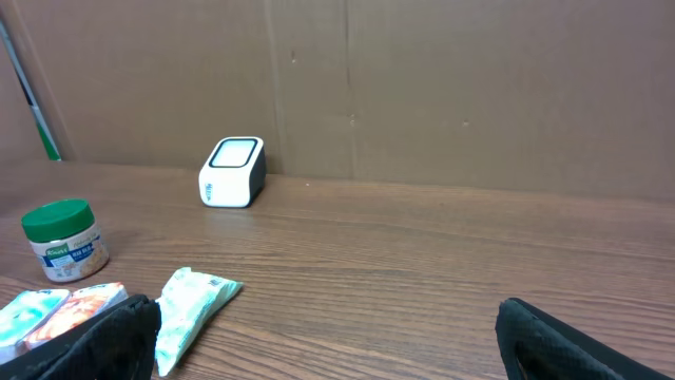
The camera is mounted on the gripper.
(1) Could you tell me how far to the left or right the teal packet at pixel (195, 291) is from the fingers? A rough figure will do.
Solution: left by 14 cm
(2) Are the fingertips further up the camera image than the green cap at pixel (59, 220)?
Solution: no
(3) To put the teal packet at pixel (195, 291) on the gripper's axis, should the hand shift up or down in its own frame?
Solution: down
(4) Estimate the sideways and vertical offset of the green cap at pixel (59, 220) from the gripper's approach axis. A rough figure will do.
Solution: left by 31 cm / down by 12 cm
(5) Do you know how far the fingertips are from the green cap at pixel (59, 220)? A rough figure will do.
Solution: 43 cm
